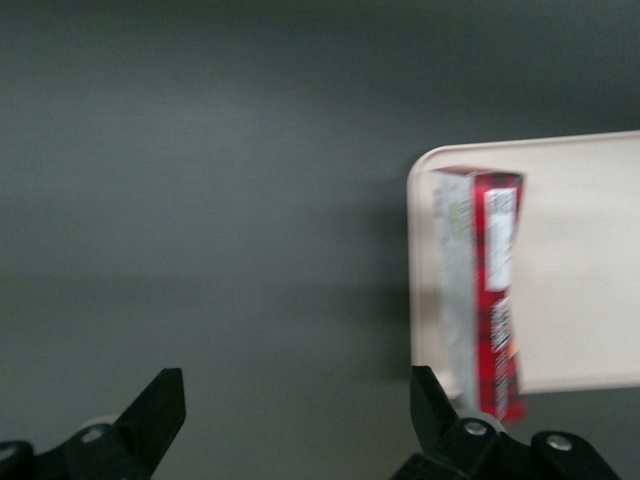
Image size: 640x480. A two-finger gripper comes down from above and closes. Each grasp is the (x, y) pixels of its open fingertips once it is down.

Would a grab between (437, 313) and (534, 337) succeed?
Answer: Yes

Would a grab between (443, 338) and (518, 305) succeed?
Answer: Yes

